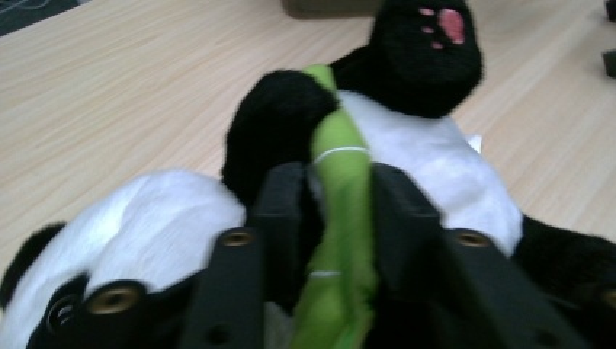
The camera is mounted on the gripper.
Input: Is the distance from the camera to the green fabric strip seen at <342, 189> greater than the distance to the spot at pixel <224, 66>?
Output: no
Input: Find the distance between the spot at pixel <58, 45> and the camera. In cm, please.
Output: Around 31.9 cm.
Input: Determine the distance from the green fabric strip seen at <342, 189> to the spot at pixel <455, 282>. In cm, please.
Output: Just about 4.1 cm.
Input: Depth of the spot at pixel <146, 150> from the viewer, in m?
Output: 0.247 m or so.
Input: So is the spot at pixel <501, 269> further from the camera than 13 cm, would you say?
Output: no
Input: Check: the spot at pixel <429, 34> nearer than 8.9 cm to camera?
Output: no
